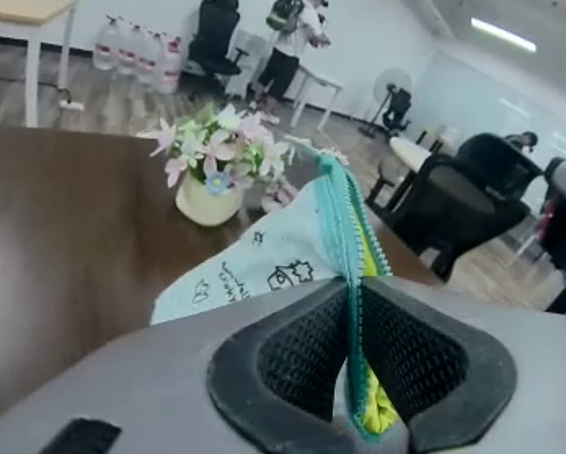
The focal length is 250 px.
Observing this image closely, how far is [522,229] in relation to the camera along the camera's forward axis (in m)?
2.997

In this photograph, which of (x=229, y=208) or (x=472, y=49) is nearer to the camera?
(x=229, y=208)

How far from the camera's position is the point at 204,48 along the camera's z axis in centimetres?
238.4

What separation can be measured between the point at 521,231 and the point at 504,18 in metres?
4.324

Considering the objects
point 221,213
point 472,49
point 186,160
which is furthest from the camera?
point 472,49

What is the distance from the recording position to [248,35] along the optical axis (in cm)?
247.0

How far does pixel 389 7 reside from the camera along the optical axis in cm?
288.8

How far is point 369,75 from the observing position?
396.2 centimetres

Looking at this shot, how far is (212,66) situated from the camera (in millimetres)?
2331

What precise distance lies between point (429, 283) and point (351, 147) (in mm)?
3172

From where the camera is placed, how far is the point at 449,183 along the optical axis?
738 mm

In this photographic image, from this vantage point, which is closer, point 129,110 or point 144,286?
point 144,286

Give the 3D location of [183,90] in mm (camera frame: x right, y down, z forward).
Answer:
(-1228, -1481, 2573)

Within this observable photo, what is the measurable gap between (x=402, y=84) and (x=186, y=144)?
5104mm

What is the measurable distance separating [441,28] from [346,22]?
2409mm

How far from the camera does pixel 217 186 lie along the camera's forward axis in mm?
384

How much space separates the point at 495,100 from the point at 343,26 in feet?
11.501

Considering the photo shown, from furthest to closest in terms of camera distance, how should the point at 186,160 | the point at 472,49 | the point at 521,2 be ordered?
the point at 472,49 > the point at 521,2 > the point at 186,160

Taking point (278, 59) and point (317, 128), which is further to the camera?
point (317, 128)

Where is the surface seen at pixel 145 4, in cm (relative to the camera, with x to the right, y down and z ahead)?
(-170.8, -225.0, 196.5)

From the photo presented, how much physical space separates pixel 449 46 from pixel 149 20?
19.179 feet

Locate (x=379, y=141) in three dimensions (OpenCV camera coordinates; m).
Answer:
(1.826, -1.614, 4.271)

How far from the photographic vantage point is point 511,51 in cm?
271.7
